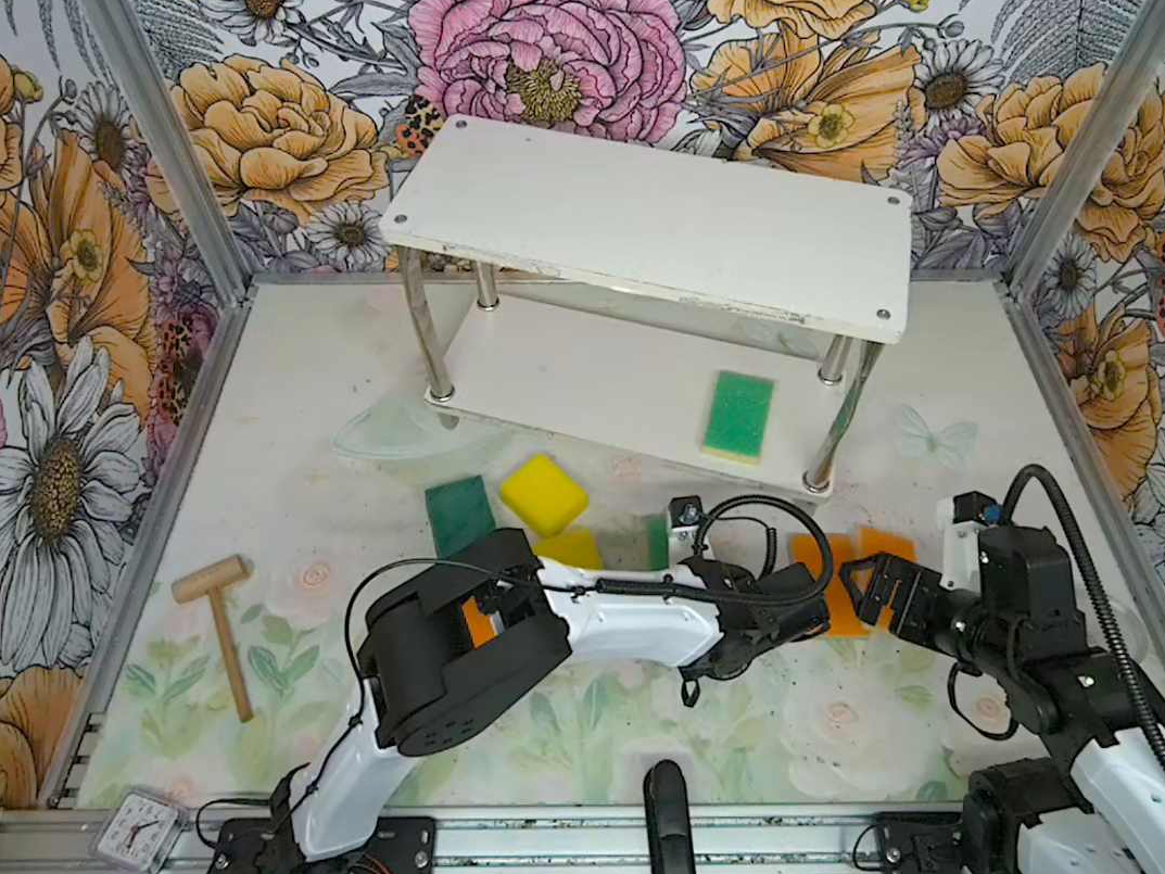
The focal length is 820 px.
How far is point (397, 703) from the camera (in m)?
0.497
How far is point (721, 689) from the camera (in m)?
0.855
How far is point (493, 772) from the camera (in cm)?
80.5
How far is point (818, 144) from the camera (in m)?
1.115
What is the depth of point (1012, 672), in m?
0.608
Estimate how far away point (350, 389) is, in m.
1.121
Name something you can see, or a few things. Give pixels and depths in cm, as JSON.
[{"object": "small white alarm clock", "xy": [141, 831], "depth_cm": 75.4}, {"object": "small wooden mallet", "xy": [191, 583], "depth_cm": 91.0}, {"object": "black stapler", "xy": [666, 787], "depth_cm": 76.4}]
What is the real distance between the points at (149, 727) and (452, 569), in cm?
52.4
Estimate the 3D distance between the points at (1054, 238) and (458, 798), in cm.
107.9
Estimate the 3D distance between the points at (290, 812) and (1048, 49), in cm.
114.6
